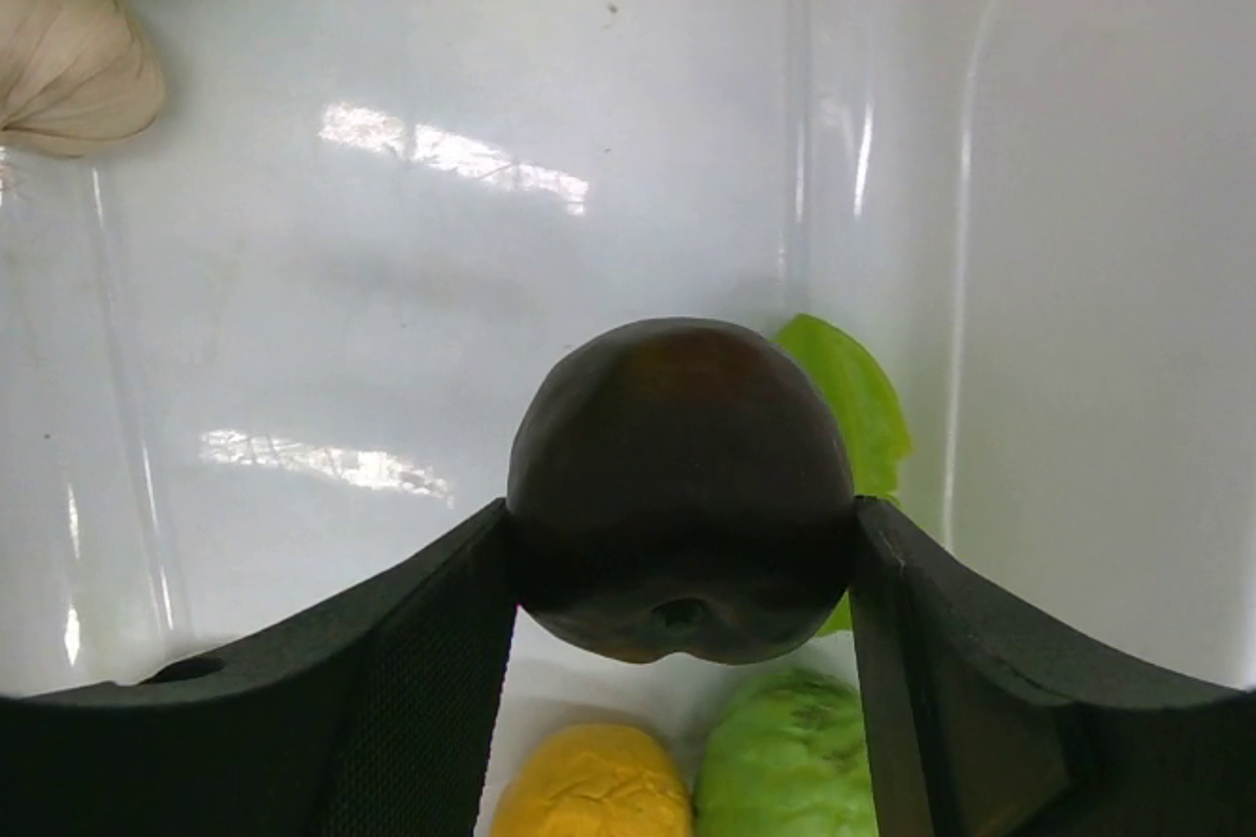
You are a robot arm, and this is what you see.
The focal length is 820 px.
Estimate the dark brown wrinkly toy fruit at [676, 470]'s real width, not how big it looks in the image. Use cm. Round it. Reply in plain English.
Measured across, the dark brown wrinkly toy fruit at [676, 470] comes to 5cm.
